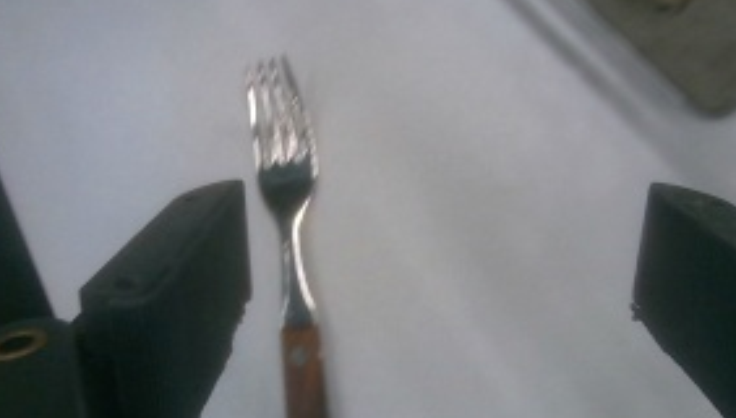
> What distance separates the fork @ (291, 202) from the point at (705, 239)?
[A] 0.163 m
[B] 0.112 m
[A] 0.163 m
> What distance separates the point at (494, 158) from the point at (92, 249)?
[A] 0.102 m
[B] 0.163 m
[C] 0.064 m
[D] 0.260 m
[B] 0.163 m
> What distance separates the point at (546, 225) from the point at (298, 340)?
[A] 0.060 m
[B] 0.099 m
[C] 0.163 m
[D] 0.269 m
[B] 0.099 m
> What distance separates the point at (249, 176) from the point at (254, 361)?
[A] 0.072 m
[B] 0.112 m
[A] 0.072 m
